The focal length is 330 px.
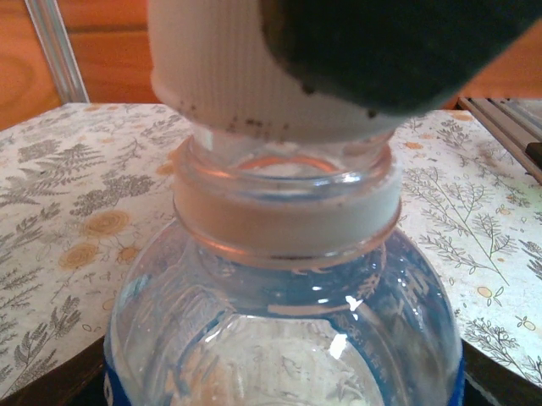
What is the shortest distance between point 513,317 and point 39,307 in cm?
28.9

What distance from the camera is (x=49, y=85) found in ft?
2.093

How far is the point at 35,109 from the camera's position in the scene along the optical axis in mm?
615

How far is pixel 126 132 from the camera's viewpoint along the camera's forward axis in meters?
0.476

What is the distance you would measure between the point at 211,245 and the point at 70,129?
1.270 feet

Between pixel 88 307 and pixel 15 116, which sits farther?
pixel 15 116

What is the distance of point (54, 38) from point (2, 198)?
0.434m

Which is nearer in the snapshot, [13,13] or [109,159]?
[109,159]

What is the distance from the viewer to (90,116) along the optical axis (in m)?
0.551

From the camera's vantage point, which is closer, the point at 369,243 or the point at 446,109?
the point at 369,243

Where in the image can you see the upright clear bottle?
(288, 331)

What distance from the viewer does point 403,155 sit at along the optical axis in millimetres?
378

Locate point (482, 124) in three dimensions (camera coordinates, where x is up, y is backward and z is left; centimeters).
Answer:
(10.7, -45.1, -29.1)

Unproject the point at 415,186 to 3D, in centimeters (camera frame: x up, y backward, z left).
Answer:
(1.5, -31.8, -13.9)

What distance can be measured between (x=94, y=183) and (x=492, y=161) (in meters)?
0.429

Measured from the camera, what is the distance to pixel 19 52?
0.576m

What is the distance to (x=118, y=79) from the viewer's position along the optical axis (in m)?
0.640

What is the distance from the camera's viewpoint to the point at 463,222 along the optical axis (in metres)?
0.267
